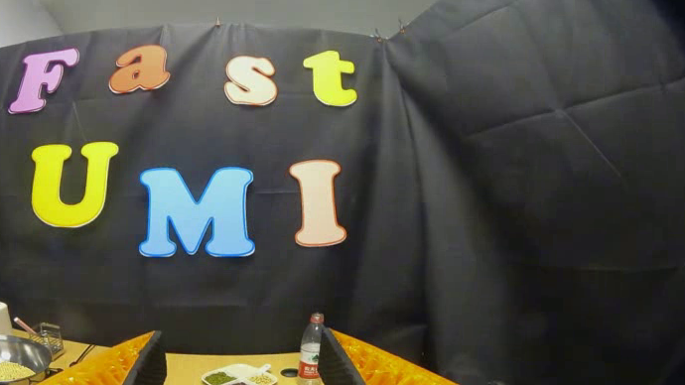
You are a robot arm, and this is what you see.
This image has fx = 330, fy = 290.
the depth at the surface at (429, 66), in cm?
About 103.8cm
What's the camera's distance to the surface at (216, 214), in cm?
About 90.7cm
Distance between the surface at (118, 207) and the surface at (318, 107) please
Use cm.
About 78.8cm
Say whether the surface at (364, 304) is located less than 50cm from the camera that shot this.
No
